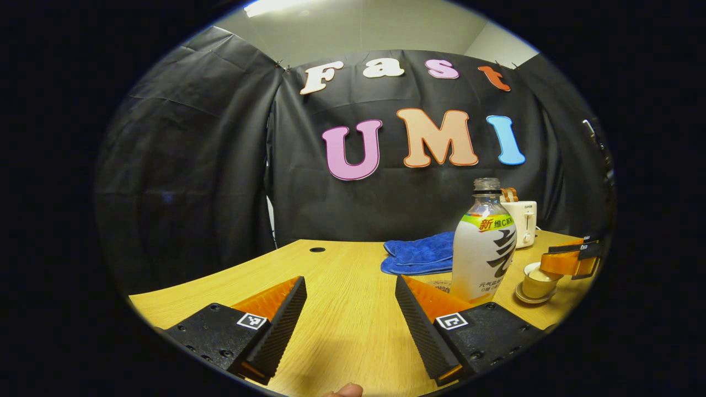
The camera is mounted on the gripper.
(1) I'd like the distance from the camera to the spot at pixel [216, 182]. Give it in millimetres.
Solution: 651 millimetres
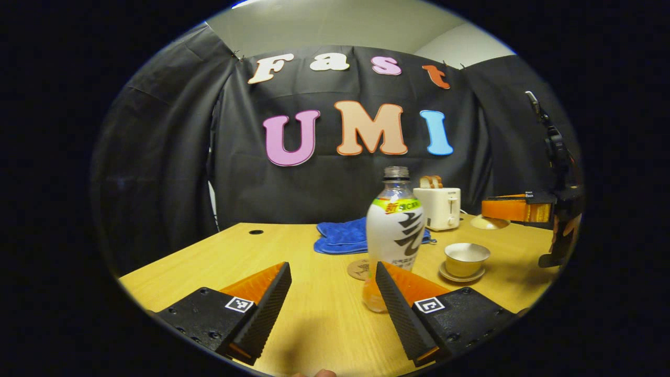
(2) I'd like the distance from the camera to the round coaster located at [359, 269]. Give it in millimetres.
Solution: 291 millimetres
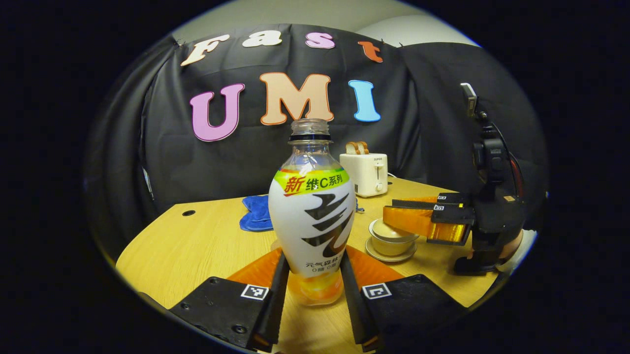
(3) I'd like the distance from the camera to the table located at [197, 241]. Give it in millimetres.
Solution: 274 millimetres
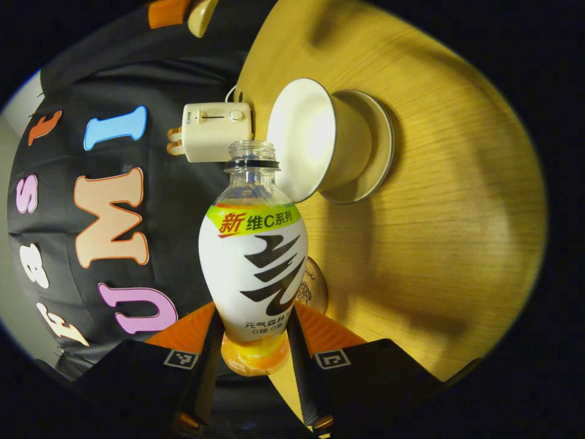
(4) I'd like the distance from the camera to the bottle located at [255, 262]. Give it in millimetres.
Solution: 78 millimetres
